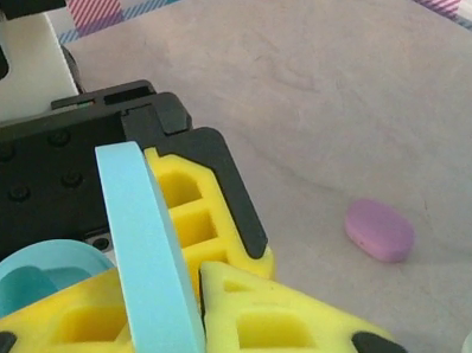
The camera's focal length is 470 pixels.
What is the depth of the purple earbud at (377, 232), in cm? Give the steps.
Real span ≈ 4.6 cm
Endpoints: (363, 249), (396, 211)
Span in pixels = √((396 - 363)² + (249 - 211)²) = 50 px
Depth = focal length · real span / span in pixels = 470 · 4.6 / 50 = 43.2 cm
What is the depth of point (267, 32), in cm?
68.8
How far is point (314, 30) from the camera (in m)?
0.67
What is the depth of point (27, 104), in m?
0.15
